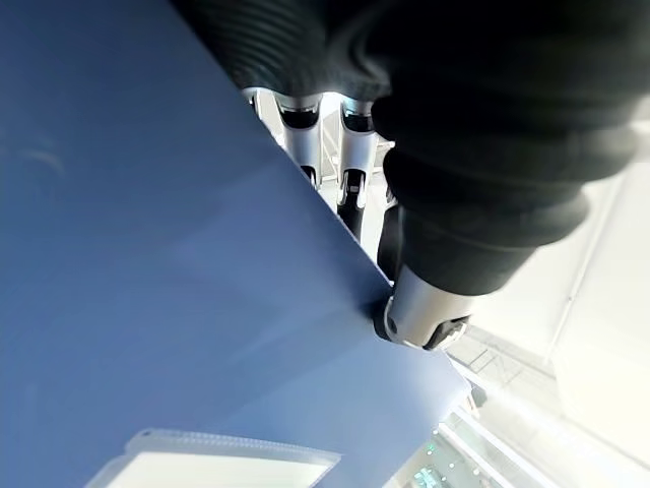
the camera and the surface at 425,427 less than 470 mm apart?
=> yes
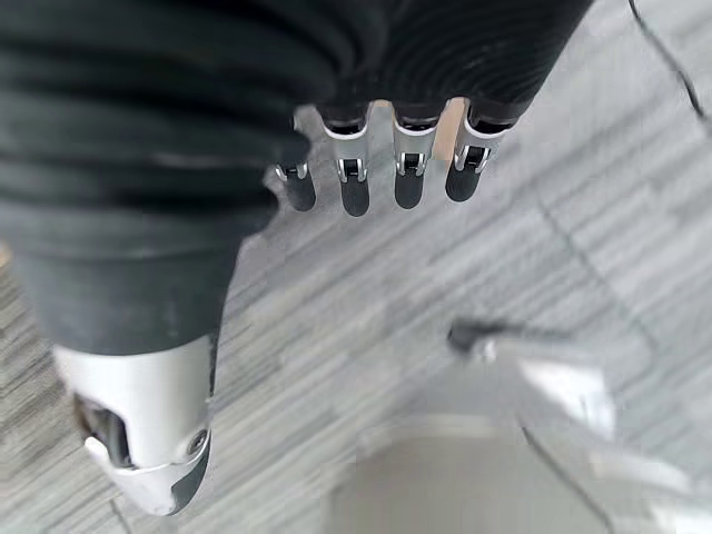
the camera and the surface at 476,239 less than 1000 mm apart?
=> yes
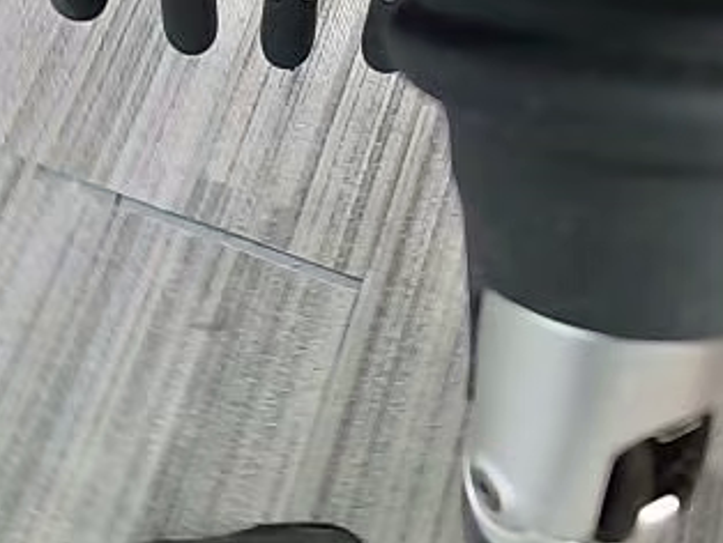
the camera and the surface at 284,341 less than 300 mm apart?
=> no
